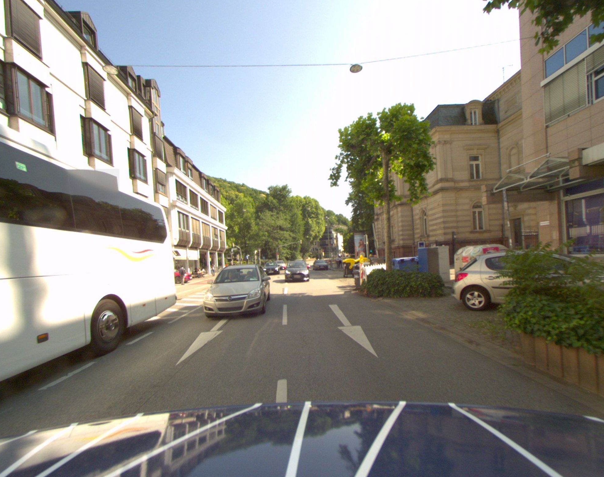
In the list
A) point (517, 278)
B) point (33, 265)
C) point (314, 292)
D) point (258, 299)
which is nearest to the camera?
point (33, 265)

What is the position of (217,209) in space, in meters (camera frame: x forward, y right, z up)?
(46.06, -13.49, 4.50)

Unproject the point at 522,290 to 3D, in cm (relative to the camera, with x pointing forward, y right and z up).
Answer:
(455, 371, -87)

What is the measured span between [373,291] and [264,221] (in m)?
71.4

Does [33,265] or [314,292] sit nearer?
[33,265]

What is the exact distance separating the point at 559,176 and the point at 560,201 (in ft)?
9.21

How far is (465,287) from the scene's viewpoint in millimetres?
6960

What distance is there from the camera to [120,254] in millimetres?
5950

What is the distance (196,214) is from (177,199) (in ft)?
17.5

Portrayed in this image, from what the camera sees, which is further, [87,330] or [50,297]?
[87,330]

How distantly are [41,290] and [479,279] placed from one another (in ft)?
28.2

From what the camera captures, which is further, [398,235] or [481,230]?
[398,235]

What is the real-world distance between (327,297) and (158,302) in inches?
262

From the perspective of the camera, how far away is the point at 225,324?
296 inches

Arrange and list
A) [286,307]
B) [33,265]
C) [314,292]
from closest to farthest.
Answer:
1. [33,265]
2. [286,307]
3. [314,292]

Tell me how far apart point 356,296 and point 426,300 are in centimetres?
306

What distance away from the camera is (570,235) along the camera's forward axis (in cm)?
1242

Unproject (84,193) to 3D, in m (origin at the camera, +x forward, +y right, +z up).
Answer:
(5.36, -4.00, 0.80)

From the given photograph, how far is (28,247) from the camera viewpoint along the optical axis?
12.8ft

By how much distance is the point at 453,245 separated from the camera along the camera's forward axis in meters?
21.4

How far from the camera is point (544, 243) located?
13.4 m

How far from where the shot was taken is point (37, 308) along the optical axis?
12.7ft

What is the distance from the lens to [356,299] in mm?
10741
